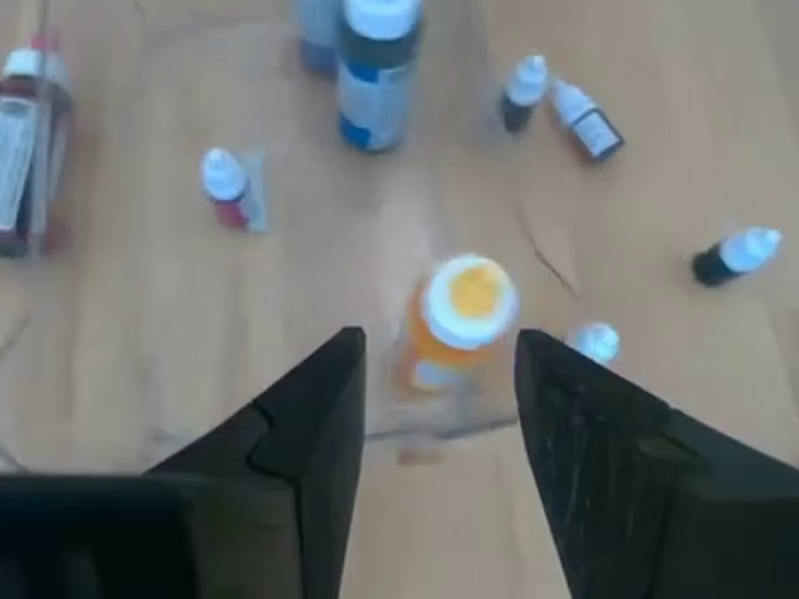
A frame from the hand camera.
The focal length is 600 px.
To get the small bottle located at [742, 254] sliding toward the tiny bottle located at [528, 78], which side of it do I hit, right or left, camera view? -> right
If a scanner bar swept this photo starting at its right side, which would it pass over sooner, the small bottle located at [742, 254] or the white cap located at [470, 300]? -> the small bottle
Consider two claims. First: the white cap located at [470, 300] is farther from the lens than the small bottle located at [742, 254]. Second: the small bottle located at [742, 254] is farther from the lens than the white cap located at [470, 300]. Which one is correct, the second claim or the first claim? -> the second claim
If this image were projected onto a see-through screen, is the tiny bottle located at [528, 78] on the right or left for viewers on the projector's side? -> right
